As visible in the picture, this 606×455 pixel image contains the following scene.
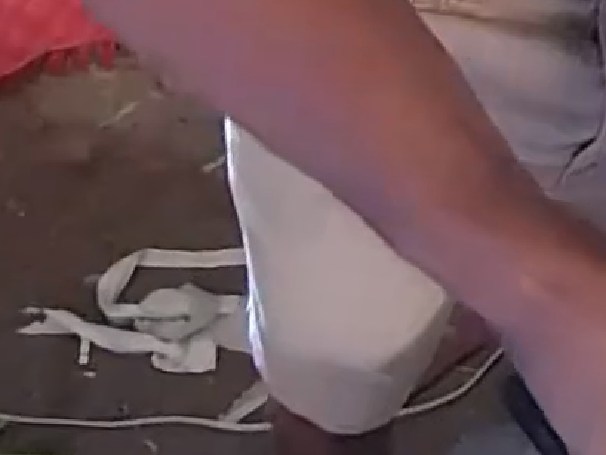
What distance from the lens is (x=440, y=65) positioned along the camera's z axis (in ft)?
1.05

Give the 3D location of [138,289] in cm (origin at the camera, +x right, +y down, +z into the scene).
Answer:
(-21.4, 8.1, 124.3)

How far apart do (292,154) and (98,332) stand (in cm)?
92.1

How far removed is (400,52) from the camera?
32.1 centimetres

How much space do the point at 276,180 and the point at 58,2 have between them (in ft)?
3.67

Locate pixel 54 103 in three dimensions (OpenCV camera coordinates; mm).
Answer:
(-392, -195, 1508)

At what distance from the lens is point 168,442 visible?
1110 mm

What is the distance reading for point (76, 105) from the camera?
152.1cm

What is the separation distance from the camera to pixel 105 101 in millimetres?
1540

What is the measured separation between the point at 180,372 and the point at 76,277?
36.1cm

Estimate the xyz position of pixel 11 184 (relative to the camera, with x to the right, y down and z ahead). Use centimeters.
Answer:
(-44.4, -6.5, 145.2)

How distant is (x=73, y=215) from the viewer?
4.858ft

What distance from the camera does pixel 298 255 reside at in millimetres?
529

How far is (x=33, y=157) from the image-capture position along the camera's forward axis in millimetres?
1473

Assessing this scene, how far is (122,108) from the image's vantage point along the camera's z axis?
5.076 feet

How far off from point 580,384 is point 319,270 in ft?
0.84

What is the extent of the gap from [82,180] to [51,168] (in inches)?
2.01
